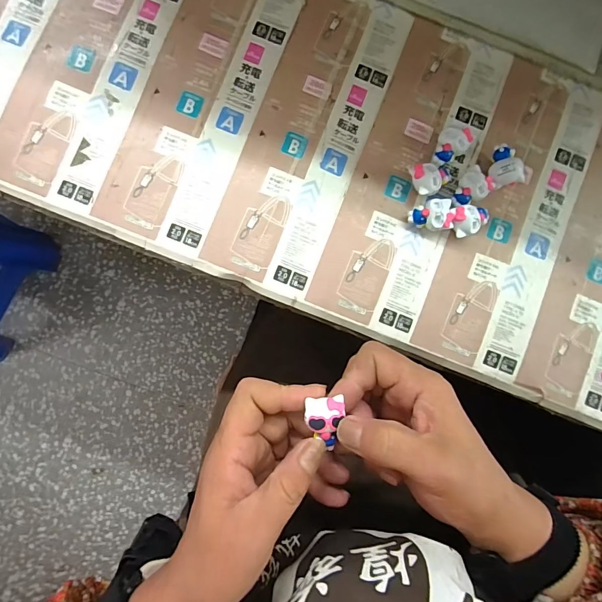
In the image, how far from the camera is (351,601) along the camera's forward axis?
0.203 meters

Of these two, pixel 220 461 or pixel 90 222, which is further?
pixel 90 222

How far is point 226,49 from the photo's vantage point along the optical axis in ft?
1.081

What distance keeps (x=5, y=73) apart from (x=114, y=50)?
0.092 metres

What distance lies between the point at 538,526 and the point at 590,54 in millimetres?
377

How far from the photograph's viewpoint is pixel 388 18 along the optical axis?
0.340 m

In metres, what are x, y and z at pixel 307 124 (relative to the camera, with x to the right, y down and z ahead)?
(0.006, -0.151, 0.326)

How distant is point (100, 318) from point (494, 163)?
0.999 m

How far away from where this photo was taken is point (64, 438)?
100.6 centimetres

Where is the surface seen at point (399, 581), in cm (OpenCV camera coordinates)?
(5.5, 15.5, 21.2)

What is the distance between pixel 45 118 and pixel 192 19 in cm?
15.0

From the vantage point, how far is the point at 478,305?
1.075 ft

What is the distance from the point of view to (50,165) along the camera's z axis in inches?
12.56

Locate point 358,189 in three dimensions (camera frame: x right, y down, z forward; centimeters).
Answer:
(4.9, -9.6, 32.9)

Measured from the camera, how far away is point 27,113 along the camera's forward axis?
0.318 m

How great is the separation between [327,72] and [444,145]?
0.118m

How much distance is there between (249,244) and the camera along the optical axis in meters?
0.317

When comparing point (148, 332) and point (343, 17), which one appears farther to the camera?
point (148, 332)

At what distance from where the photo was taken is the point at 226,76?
32.9 cm

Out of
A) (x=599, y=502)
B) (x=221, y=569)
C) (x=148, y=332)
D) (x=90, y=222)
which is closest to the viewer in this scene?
(x=221, y=569)

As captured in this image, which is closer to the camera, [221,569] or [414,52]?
[221,569]

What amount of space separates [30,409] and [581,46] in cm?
127.3

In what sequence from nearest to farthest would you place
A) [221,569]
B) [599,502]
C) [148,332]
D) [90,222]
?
[221,569]
[599,502]
[90,222]
[148,332]
